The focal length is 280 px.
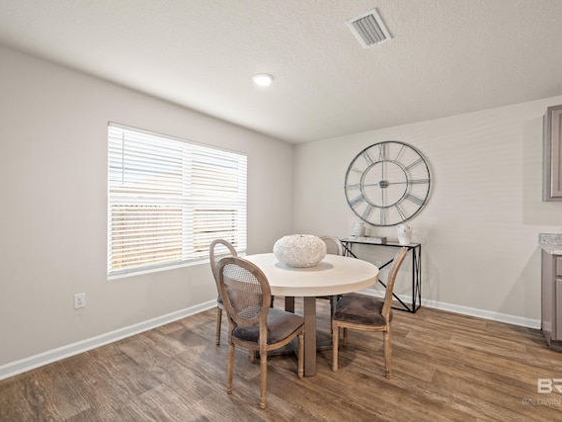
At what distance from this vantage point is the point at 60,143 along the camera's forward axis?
2285 mm

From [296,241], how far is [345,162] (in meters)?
2.35

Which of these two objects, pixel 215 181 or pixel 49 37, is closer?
pixel 49 37

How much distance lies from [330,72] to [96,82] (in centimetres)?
204

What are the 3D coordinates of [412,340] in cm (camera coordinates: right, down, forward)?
(123, 121, 255)

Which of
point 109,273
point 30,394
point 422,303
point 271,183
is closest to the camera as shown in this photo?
point 30,394

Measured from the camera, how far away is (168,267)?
3045mm

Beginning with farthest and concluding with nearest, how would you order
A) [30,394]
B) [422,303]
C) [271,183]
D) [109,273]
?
[271,183] → [422,303] → [109,273] → [30,394]

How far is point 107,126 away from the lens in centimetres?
256

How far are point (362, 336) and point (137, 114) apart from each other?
3086mm

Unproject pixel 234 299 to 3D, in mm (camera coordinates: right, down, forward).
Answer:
(-294, 569, 1781)

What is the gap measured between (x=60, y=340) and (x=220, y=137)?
8.46ft

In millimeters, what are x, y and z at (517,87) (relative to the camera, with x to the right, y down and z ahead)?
(2194, -1146, 2514)

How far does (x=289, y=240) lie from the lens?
224cm

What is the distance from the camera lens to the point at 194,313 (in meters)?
3.23

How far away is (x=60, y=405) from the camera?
1733 mm

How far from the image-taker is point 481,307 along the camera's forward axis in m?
3.13

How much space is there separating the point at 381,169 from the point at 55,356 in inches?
155

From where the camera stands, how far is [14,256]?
2.08m

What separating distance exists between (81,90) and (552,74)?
3.98 meters

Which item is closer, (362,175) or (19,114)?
(19,114)

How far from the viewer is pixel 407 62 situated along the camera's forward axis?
2.13 metres

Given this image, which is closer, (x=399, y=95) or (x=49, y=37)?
(x=49, y=37)
